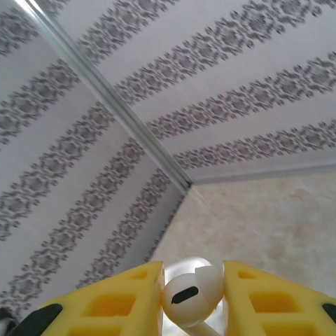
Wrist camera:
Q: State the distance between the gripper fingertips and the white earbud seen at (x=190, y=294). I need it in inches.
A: 0.3
